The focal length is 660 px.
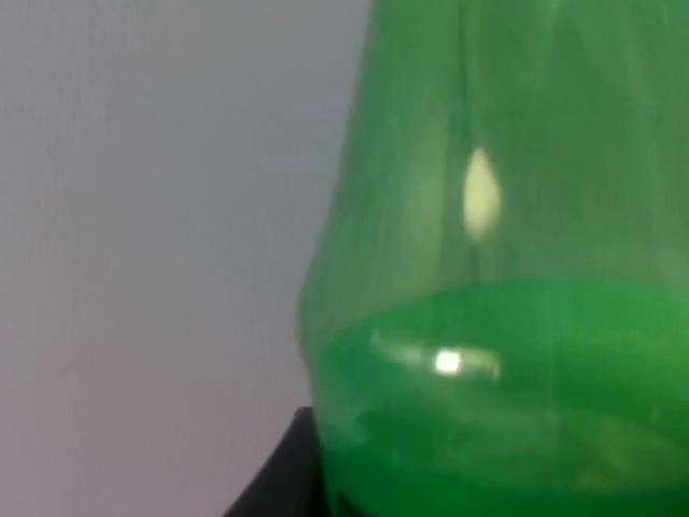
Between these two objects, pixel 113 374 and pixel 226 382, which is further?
pixel 226 382

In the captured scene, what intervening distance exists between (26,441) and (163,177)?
10.0cm

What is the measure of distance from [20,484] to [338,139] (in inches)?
6.66

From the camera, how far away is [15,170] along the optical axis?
0.207 m

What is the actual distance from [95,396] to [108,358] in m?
0.014

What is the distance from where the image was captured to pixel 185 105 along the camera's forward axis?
0.755 feet

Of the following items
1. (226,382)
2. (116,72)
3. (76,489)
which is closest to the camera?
(116,72)

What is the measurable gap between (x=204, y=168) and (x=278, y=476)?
6.58 inches

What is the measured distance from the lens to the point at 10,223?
209mm

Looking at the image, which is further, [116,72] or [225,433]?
[225,433]

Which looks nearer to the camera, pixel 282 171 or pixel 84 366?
pixel 84 366

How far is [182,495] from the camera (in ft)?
0.854

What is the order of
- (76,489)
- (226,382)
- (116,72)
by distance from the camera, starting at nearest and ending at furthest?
(116,72) < (76,489) < (226,382)

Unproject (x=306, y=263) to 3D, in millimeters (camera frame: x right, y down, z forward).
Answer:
(-17, -3, 268)

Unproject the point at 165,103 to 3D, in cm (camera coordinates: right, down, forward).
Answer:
(-6.3, -5.7, 22.7)

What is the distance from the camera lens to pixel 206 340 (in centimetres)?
25.2

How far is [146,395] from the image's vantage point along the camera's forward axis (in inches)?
9.62

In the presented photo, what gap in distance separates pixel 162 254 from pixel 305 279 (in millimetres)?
59

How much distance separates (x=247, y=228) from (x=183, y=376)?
61mm

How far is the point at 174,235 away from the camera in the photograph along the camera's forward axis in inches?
9.35

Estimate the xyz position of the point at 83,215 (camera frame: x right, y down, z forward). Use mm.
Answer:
(-88, -18, 220)

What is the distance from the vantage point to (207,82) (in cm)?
23.2

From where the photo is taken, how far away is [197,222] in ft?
0.790
